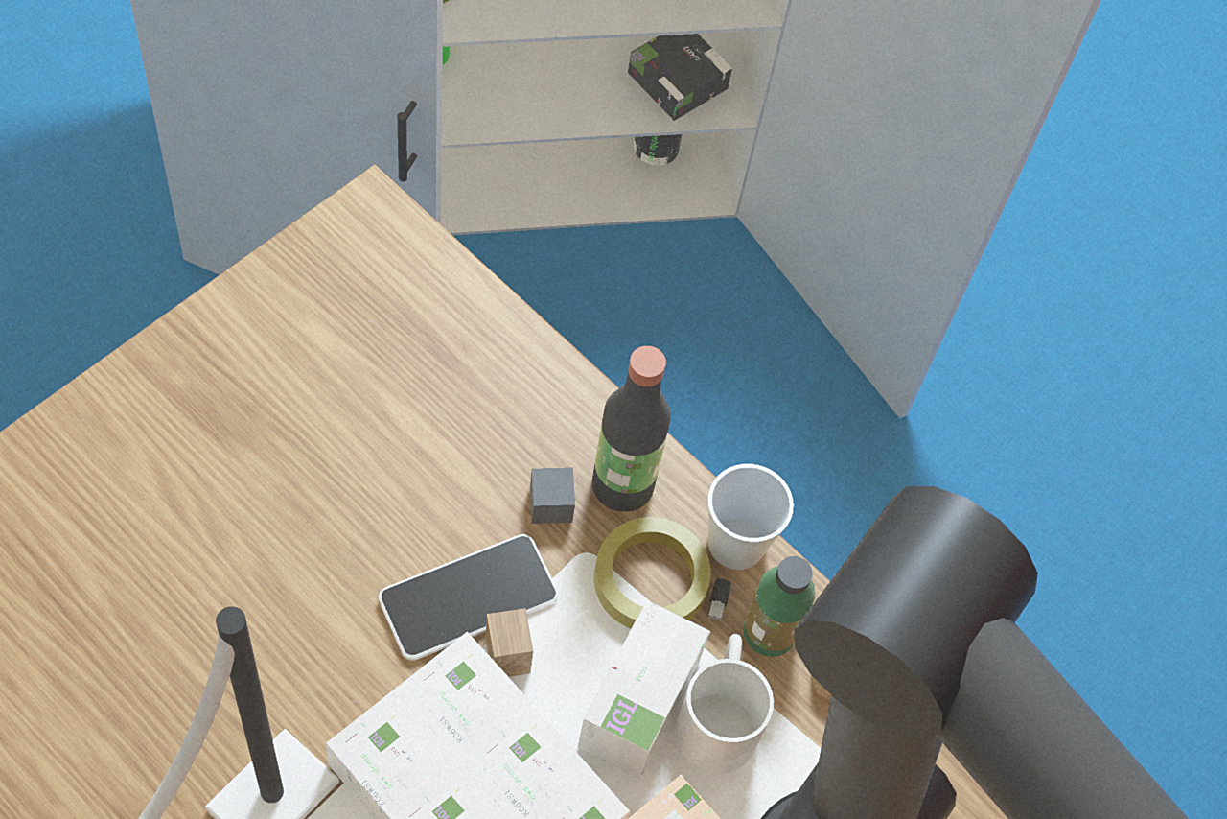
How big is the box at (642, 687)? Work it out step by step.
Real span: about 14.0 cm
Edges: (605, 760), (679, 616)
Span in pixels = sqrt((679 - 605)^2 + (760 - 616)^2) = 162 px
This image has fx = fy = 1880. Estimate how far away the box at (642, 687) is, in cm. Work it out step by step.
Depth = focal length * real span / span in pixels = 1880 * 14.0 / 162 = 162.5 cm
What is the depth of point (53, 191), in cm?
276.5
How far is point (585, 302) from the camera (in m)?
2.75
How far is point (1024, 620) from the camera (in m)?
2.57
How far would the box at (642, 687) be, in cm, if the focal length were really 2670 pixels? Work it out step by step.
Depth = focal length * real span / span in pixels = 2670 * 14.0 / 162 = 230.7 cm
